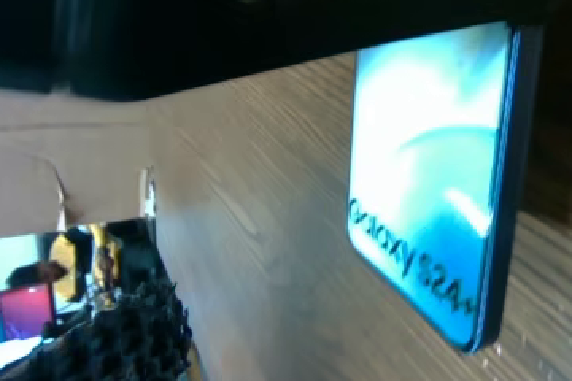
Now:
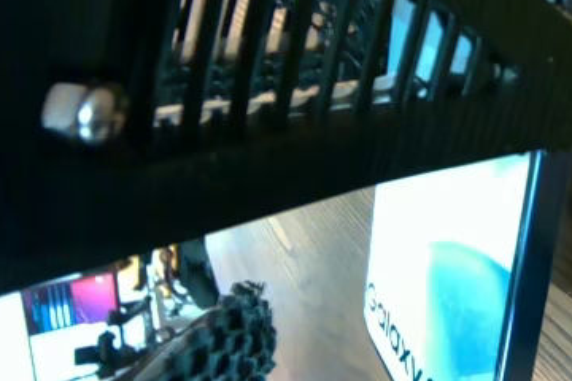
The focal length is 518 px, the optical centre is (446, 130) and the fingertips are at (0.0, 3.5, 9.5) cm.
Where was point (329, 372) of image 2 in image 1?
[299, 349]
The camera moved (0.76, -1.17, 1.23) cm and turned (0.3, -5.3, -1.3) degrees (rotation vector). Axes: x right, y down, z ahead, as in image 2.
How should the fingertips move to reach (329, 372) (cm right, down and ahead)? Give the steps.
Match in image 1: (299, 349)
Lens distortion: small
With the camera's turn undone = (299, 349) rotated by (-0.3, 5.3, 1.3) degrees = (345, 345)
Shift in y = 345 - 372 = -27 px
Pixels from centre = 345 - 130 = 215 px
Depth = (focal length * move down - pixels from centre * move ahead) / shift = (518 * (-1.17) - 215 * 1.23) / (-27) = (-606.06 - 264.45) / (-27) = -870.51 / (-27) = 32.2 cm
Right of the camera ≈ -7.3 cm
Down from the camera ≈ 15.2 cm
From the fingertips = (right, down, depth) - fingertips = (-7.3, 15.2, 32.2) - (0.0, 3.5, 9.5) = (-7.3, 11.7, 22.7) cm
Would closing now pinch that exact spot? no
